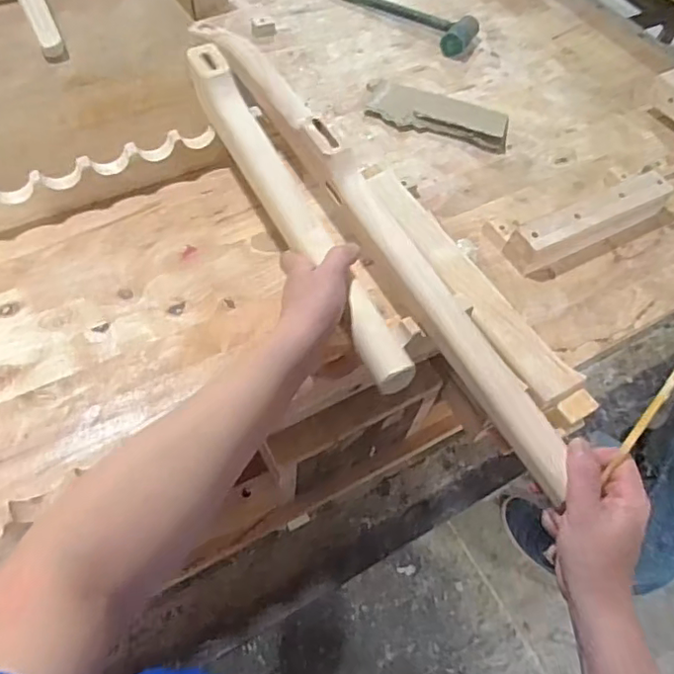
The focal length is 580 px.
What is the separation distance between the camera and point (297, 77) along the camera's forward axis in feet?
3.350

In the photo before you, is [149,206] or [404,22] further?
[404,22]

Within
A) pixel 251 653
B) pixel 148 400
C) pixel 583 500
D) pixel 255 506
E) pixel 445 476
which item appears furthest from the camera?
pixel 251 653

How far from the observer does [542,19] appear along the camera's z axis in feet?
3.815

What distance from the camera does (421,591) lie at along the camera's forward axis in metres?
1.340

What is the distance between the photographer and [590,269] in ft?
2.799

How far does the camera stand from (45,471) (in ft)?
1.572

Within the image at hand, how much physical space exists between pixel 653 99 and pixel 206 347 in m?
0.929

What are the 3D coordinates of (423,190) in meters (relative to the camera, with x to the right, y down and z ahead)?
(0.137, -0.233, 0.911)

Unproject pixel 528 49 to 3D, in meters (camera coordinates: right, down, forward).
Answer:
(0.373, -0.561, 1.114)

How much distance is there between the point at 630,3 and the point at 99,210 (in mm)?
1296

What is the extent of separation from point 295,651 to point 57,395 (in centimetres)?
100.9

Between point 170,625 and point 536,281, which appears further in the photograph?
point 536,281

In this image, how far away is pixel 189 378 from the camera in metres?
0.532

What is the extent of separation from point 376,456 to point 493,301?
22.3cm

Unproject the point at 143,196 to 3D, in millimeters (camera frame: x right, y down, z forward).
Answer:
(-218, -159, 637)

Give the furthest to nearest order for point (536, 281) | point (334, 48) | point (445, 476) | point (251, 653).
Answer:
point (251, 653)
point (334, 48)
point (536, 281)
point (445, 476)

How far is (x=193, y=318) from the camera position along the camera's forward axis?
0.563 meters

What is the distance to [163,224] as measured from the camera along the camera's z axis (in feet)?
2.028

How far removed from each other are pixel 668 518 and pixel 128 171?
0.974 metres

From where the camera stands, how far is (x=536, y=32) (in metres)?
1.140

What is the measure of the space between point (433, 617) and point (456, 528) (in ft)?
0.650
